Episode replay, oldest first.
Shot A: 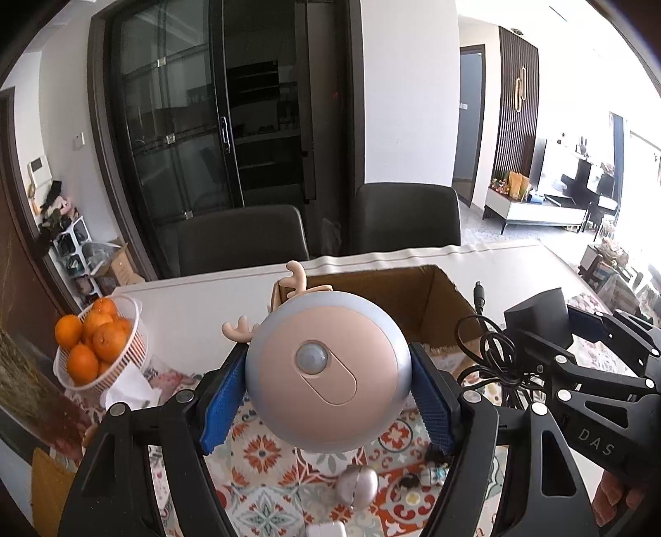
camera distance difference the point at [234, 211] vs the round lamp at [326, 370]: 1.8 ft.
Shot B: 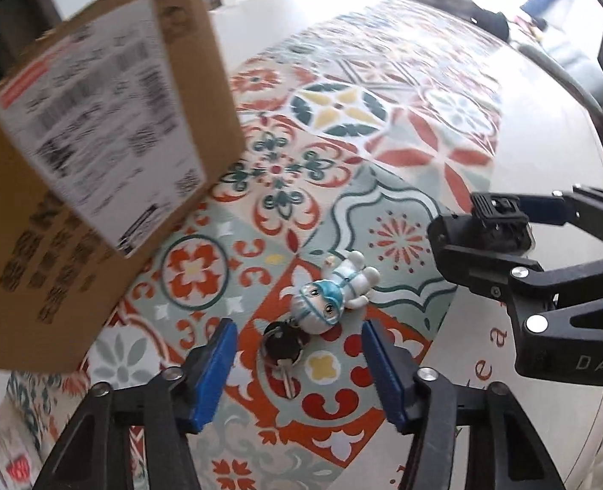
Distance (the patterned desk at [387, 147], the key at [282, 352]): 0.6 ft.
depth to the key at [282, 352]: 0.4 ft.
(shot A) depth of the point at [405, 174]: 4.5 ft.
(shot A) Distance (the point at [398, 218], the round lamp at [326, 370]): 2.6 ft.
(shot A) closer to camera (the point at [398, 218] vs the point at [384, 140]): The point at [398, 218].
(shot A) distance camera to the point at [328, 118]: 4.3 ft.
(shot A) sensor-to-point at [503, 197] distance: 6.7 ft.
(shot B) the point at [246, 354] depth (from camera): 0.5 ft.
